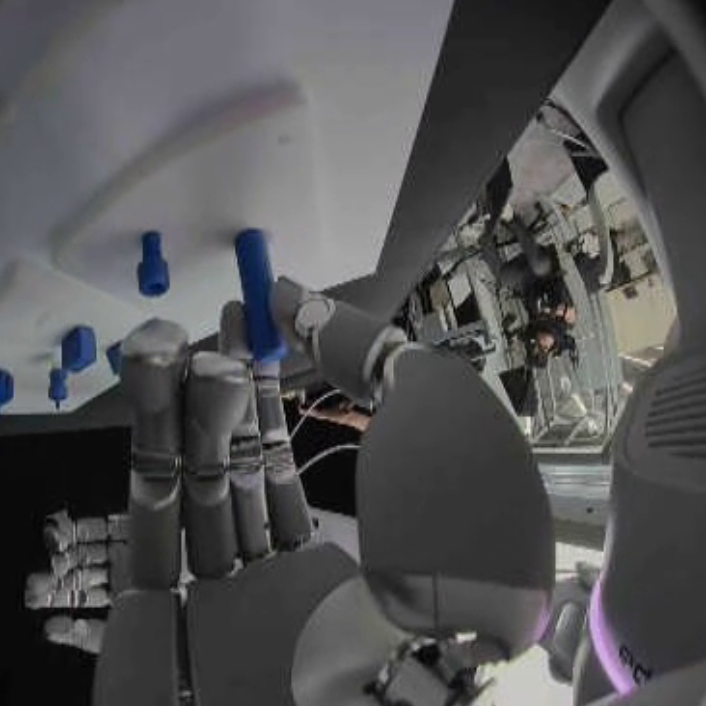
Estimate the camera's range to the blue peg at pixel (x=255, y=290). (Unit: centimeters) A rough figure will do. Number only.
11
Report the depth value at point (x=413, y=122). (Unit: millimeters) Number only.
100
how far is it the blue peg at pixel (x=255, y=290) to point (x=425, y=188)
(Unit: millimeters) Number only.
113
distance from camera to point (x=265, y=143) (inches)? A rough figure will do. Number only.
3
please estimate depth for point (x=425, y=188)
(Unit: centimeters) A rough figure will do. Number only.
15
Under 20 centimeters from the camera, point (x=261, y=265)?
yes
